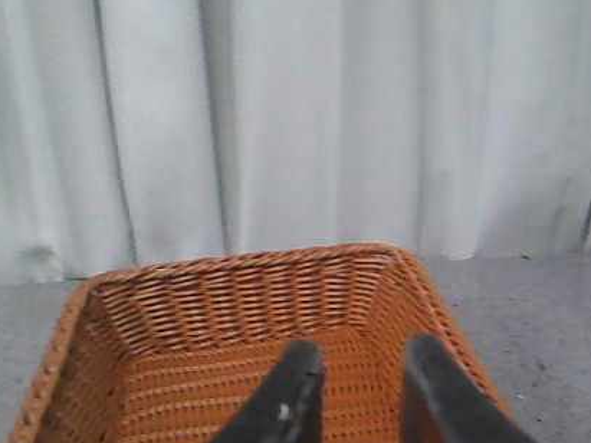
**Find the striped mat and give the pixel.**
I can't answer that: there isn't a striped mat in the photo.

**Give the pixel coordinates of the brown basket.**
column 174, row 337

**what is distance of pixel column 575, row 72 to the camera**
23.2 inches.

